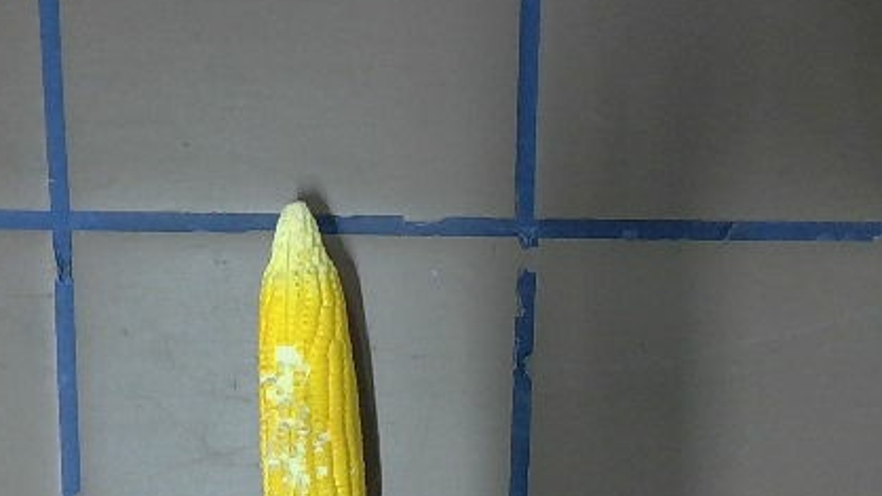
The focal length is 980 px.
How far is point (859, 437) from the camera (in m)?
0.516
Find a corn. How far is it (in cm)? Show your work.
Location: (307, 359)
Opposite edges: (260, 391), (355, 385)
Size in pixels = √((355 − 260)² + (391 − 385)²) = 95 px
Physical size ≈ 4.6 cm
Depth = focal length × physical size ÷ size in pixels = 980 × 4.6 ÷ 95 = 47.5 cm
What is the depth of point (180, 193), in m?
0.499
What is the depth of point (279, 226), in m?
0.482
